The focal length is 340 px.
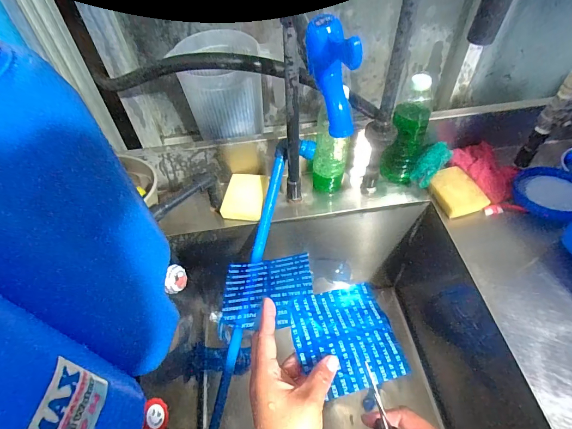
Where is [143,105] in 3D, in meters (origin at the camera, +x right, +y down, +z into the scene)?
(-0.295, -0.224, 0.700)

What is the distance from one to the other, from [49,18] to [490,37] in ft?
2.108

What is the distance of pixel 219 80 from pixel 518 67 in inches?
23.91

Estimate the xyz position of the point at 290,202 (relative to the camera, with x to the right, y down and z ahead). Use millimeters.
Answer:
(9, -24, 674)

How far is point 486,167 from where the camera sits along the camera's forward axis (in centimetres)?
63.9

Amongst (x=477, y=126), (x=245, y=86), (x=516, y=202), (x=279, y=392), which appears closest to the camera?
(x=279, y=392)

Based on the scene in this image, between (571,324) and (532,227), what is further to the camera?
(532,227)

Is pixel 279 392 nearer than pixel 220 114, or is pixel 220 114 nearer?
pixel 279 392

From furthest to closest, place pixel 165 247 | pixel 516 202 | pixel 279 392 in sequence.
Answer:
pixel 516 202, pixel 165 247, pixel 279 392

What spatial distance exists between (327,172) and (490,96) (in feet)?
1.357

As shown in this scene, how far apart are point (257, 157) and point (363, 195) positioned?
9.20 inches

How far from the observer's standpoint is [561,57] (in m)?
0.684

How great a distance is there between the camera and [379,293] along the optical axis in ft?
3.001

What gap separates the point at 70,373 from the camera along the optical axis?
242 millimetres

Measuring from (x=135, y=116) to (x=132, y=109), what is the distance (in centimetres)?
1.6

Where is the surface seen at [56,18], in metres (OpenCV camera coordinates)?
(-0.386, -0.329, 0.571)

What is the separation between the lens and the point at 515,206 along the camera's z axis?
612 mm

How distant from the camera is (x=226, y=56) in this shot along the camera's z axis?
509mm

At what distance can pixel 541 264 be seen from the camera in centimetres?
54.8

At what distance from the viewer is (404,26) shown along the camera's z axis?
0.428 meters

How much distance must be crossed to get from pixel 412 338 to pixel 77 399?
756 mm

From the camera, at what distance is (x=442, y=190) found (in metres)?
0.631

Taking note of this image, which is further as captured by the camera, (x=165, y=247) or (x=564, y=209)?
(x=564, y=209)
